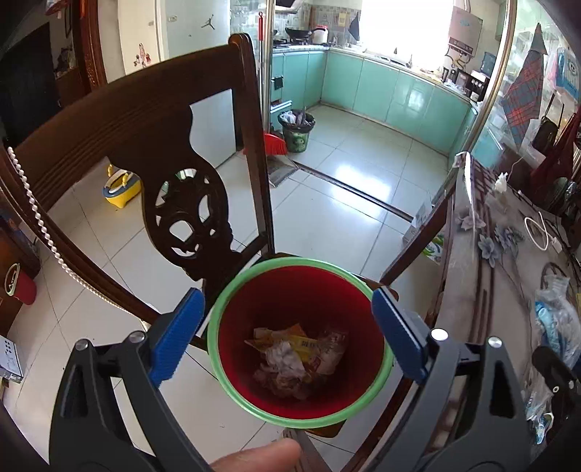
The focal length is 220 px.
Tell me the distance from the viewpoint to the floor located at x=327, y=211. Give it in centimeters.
about 134.0 centimeters

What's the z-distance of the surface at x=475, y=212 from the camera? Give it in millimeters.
about 323 millimeters

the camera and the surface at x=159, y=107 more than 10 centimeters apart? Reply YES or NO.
YES

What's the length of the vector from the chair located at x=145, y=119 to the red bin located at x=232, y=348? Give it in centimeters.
about 36.1 centimeters

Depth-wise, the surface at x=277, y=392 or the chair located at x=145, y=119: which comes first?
the chair located at x=145, y=119

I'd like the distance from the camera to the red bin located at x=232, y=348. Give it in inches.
about 12.6 inches

